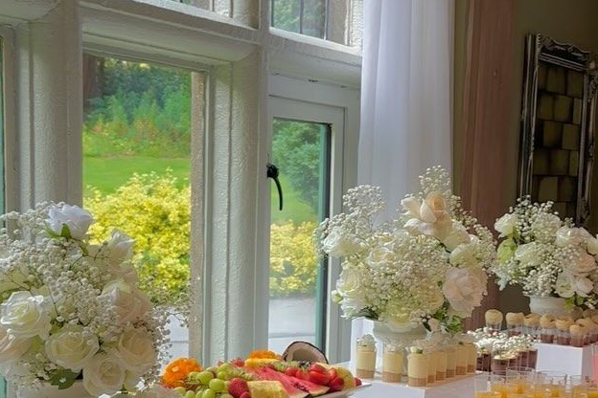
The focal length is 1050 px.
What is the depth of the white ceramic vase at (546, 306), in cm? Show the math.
Edge pixels: (529, 304), (568, 309)
Actual size: about 15.1 cm
Size in pixels = sqrt((568 - 529)^2 + (309 - 304)^2) = 39 px
Depth = focal length * actual size / size in pixels = 1050 * 15.1 / 39 = 406.5 cm
